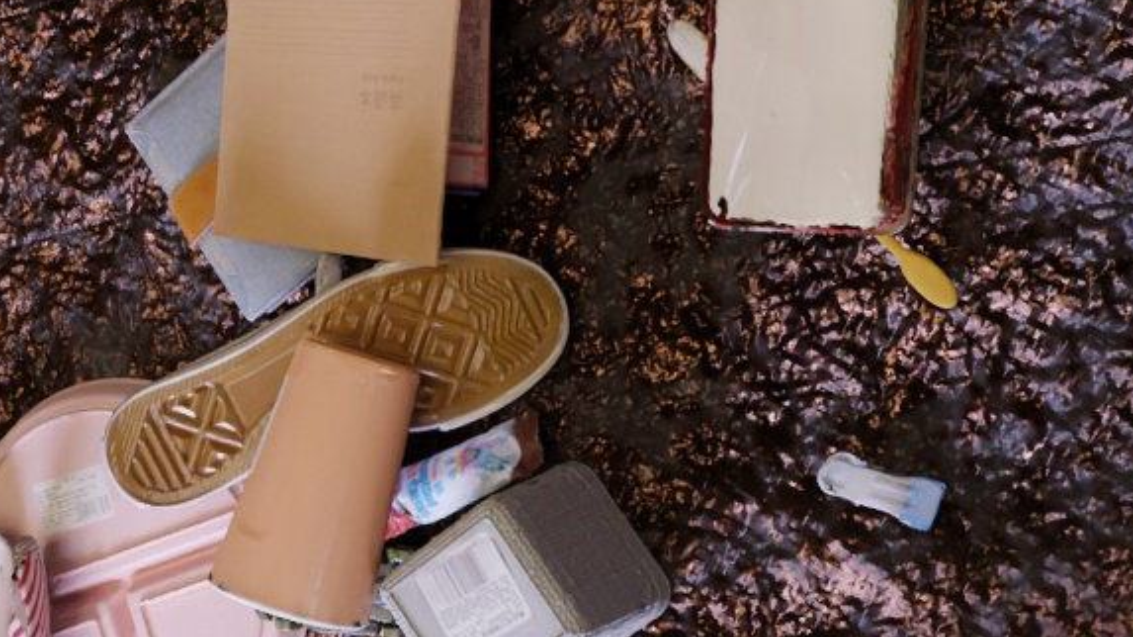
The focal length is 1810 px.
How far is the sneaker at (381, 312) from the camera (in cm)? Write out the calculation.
Opposite edges: (106, 435), (566, 309)
Actual size across the view ≈ 24.1 cm
Size in the image = √((566 − 106)² + (435 − 309)²) = 477 px
Depth = focal length × actual size ÷ size in the image = 1810 × 24.1 ÷ 477 = 91.4 cm
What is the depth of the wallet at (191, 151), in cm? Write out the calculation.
Opposite edges: (173, 80), (295, 294)
Actual size across the view ≈ 12.9 cm
Size in the image = √((295 − 173)² + (294 − 80)²) = 246 px
Depth = focal length × actual size ÷ size in the image = 1810 × 12.9 ÷ 246 = 94.9 cm
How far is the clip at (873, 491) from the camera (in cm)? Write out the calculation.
Opposite edges: (817, 469), (938, 509)
Actual size across the view ≈ 5.9 cm
Size in the image = √((938 − 817)² + (509 − 469)²) = 127 px
Depth = focal length × actual size ÷ size in the image = 1810 × 5.9 ÷ 127 = 84.1 cm
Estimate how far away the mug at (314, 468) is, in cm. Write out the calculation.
Opposite edges: (360, 352), (280, 619)
Actual size across the view ≈ 13.0 cm
Size in the image = √((360 − 280)² + (619 − 352)²) = 279 px
Depth = focal length × actual size ÷ size in the image = 1810 × 13.0 ÷ 279 = 84.3 cm
